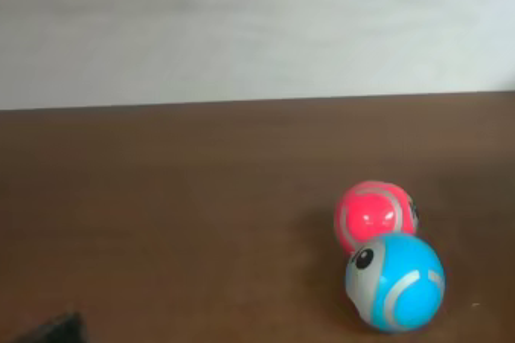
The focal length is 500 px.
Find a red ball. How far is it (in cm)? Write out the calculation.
Position in the image: (377, 212)
Endpoints: (336, 225), (411, 200)
Span in pixels = sqrt((411 - 336)^2 + (225 - 200)^2) = 79 px
Actual span: about 5.4 cm
Depth = focal length * actual span / span in pixels = 500 * 5.4 / 79 = 34.2 cm
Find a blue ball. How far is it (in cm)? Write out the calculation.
Position in the image: (396, 275)
Endpoints: (346, 282), (444, 282)
Span in pixels = 444 - 346 = 98 px
Actual span: about 5.6 cm
Depth = focal length * actual span / span in pixels = 500 * 5.6 / 98 = 28.6 cm
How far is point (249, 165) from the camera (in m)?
0.487
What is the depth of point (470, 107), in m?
0.592
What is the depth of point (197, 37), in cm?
58.8
